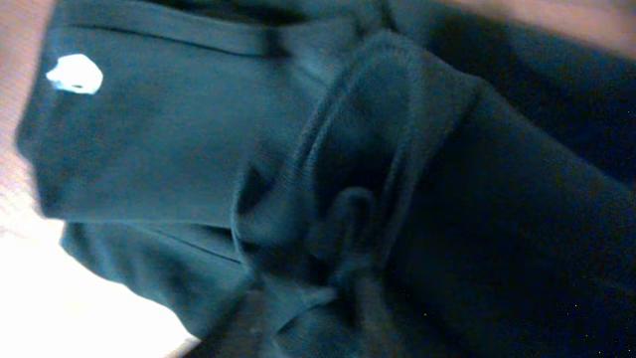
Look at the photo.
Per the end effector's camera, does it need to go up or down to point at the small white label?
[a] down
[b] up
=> [b] up
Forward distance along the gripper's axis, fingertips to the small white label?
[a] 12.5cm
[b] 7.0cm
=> [b] 7.0cm
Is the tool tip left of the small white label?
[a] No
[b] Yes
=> [a] No
